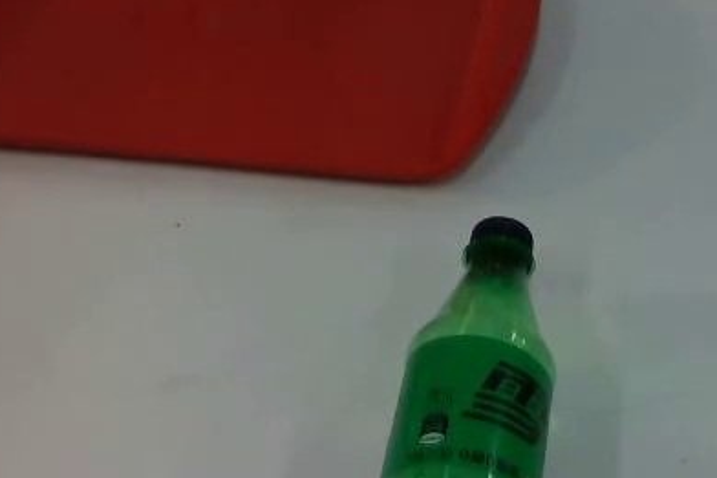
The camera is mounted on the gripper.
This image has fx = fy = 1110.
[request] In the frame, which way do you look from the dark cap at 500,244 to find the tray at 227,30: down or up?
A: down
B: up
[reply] B
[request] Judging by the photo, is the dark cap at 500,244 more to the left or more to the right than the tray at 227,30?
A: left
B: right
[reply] B
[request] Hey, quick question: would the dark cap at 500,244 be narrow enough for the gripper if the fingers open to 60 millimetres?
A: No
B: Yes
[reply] B
